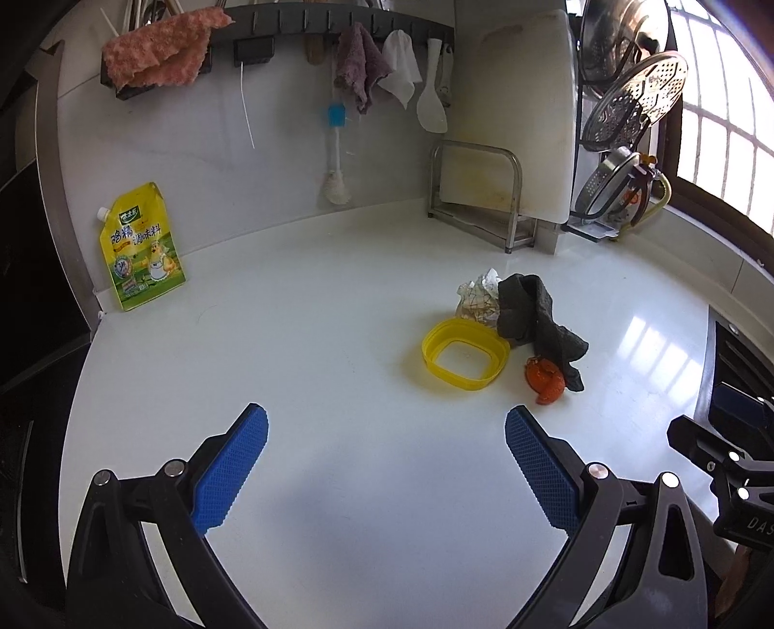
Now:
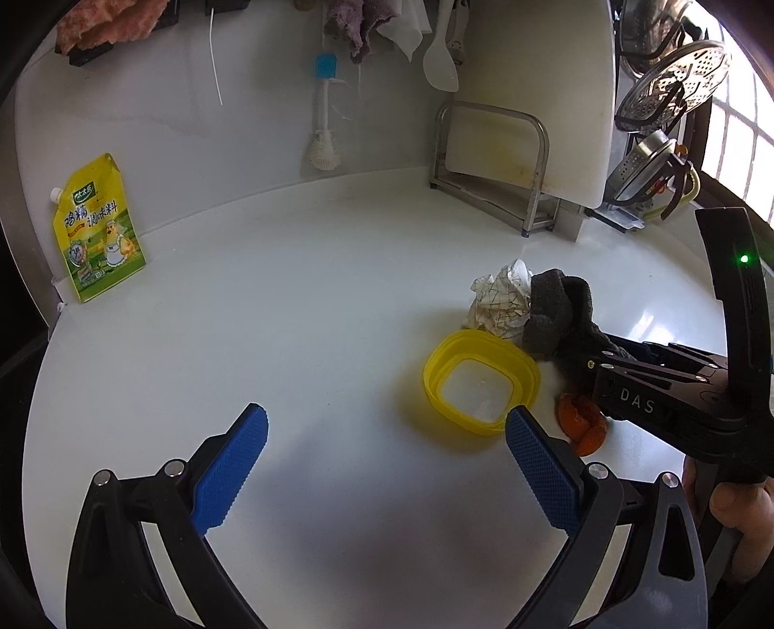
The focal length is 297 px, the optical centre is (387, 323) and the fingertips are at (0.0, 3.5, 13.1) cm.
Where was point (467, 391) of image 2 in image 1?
[456, 362]
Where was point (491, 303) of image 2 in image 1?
[471, 304]
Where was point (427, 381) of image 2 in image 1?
[424, 352]
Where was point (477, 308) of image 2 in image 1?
[462, 308]
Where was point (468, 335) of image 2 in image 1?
[455, 323]
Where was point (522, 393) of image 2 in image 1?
[498, 362]
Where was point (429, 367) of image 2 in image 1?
[425, 344]
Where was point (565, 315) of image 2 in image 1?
[526, 307]
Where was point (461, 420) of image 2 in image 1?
[451, 377]
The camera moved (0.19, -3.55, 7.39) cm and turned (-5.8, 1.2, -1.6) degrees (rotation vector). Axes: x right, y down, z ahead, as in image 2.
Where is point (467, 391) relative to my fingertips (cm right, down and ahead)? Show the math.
Same point in image 1: (456, 362)
Lens distortion: small
Without the rotation = (456, 362) rotated by (5.8, -1.2, 1.6) degrees = (448, 333)
Disparity in y = 333 - 391 = -58 px
Pixels from centre = 333 - 323 = 10 px
Depth = (focal length · move down - pixels from centre · move ahead) / disparity = (297 · (-3.55) - 10 · 7.39) / (-58) = (-1054.35 - 73.9) / (-58) = -1128.25 / (-58) = 19.5 cm
Right of the camera ≈ 5.5 cm
Down from the camera ≈ 4.6 cm
From the fingertips = (right, down, depth) - fingertips = (5.5, 4.6, 19.5) - (0.0, 3.5, 13.1) = (5.5, 1.1, 6.4) cm
Between the fingers? no
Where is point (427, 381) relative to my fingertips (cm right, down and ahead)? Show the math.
Same point in image 1: (424, 352)
Lens distortion: small
Without the rotation = (424, 352) rotated by (5.8, -1.2, 1.6) degrees = (417, 323)
Disparity in y = 323 - 381 = -58 px
Pixels from centre = 323 - 323 = 0 px
Depth = (focal length · move down - pixels from centre · move ahead) / disparity = (297 · (-3.55) - 0 · 7.39) / (-58) = (-1054.35 - 0) / (-58) = -1054.35 / (-58) = 18.2 cm
Right of the camera = (x - centre x) · depth / focal length = (427 - 387) · 18.2 / 297 = 2.5 cm
Down from the camera = (y - centre y) · depth / focal length = (381 - 323) · 18.2 / 297 = 3.6 cm
From the fingertips = (right, down, depth) - fingertips = (2.5, 3.6, 18.2) - (0.0, 3.5, 13.1) = (2.5, 0.1, 5.1) cm
Between the fingers? no
